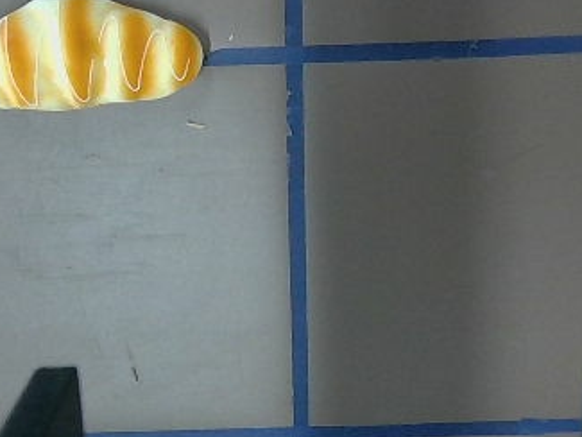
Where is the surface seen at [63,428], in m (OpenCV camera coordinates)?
(-0.035, 0.033, 0.132)

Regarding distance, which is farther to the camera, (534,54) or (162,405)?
(162,405)

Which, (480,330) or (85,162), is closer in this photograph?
(85,162)

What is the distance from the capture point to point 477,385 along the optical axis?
1.726 feet

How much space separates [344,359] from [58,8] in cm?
26.5

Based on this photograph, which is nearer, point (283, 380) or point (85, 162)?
point (85, 162)

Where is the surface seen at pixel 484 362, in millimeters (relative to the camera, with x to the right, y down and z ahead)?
(118, 88, 522)

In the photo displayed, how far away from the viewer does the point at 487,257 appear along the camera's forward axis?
19.73 inches

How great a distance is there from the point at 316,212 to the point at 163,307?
0.358 feet

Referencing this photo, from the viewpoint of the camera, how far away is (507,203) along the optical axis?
49.1cm

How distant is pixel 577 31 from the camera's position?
0.46 m

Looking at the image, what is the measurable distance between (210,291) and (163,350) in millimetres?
49

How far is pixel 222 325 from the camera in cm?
51.2

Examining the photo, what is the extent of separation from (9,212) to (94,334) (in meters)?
0.09

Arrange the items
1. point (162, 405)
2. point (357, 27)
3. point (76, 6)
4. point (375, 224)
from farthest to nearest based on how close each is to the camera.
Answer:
point (162, 405), point (375, 224), point (357, 27), point (76, 6)

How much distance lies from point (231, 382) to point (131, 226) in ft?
0.38

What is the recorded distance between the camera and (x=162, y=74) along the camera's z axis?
0.44 m

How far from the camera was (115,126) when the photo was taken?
475 millimetres

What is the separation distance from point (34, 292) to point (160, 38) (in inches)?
6.93

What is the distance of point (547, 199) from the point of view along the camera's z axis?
49.1cm

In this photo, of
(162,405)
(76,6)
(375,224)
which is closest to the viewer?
(76,6)

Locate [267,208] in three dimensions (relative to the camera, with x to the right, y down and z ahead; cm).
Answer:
(-1.4, -0.6, 49.0)

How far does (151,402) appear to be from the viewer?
527 mm
